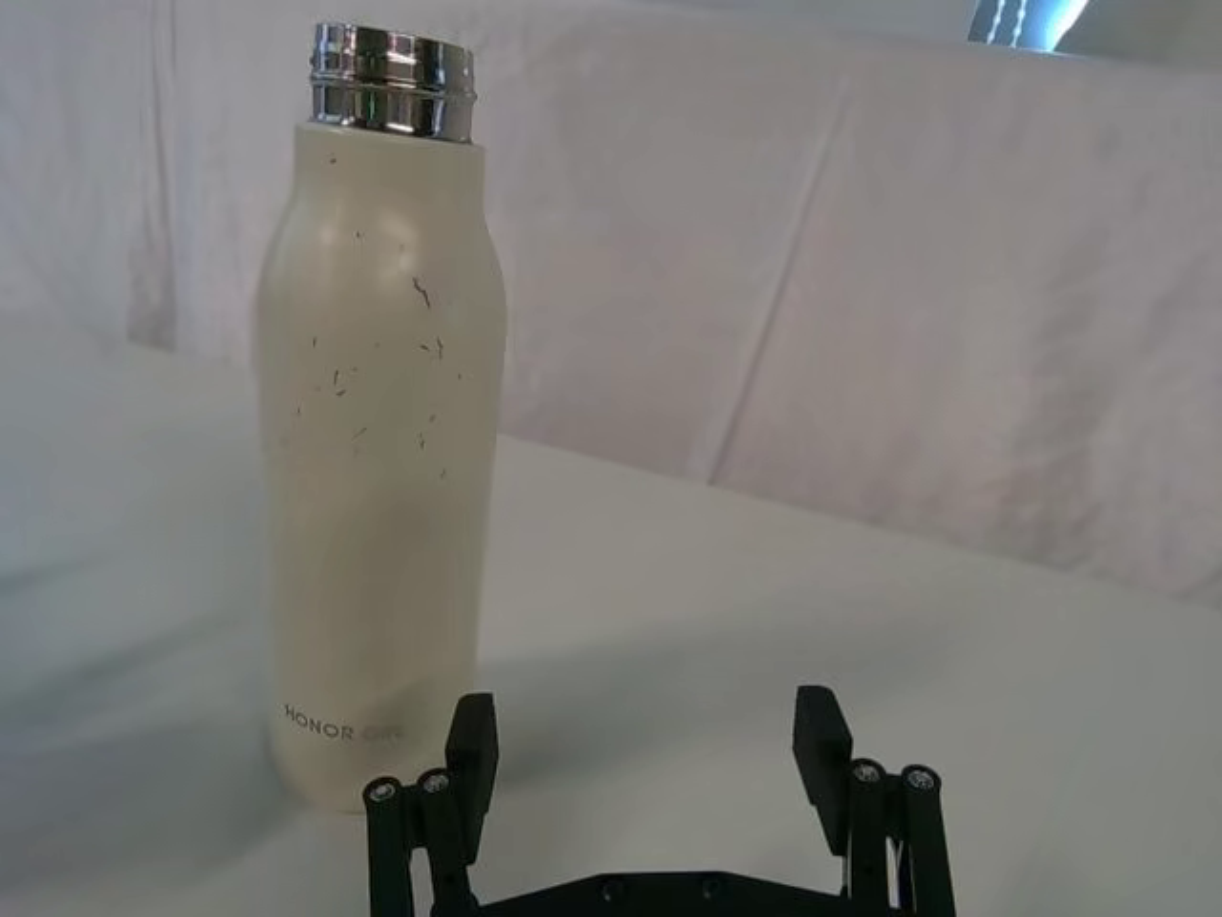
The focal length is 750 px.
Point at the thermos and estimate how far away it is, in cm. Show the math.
Position in the image: (377, 461)
Edge pixels: (259, 411), (498, 425)
Size in the image = √((498 − 259)² + (425 − 411)²) = 239 px
Actual size ≈ 6.3 cm
Distance from the camera = focal length × actual size ÷ size in the image = 750 × 6.3 ÷ 239 = 19.8 cm
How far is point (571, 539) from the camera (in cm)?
43.4
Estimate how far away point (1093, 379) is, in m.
0.501
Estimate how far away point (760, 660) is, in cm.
35.2
